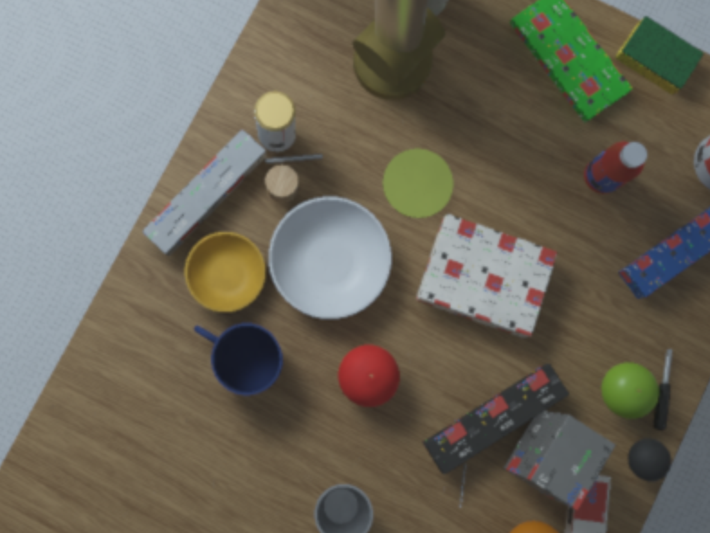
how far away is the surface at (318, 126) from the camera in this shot Its depth is about 1.51m.
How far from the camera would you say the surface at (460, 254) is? Close to 1.45m.
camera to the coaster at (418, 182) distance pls The depth is 1.50m.
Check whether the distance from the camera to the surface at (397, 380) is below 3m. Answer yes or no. yes
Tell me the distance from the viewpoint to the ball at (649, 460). 1.43m.
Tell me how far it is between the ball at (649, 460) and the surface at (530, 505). That's roughly 0.17m.
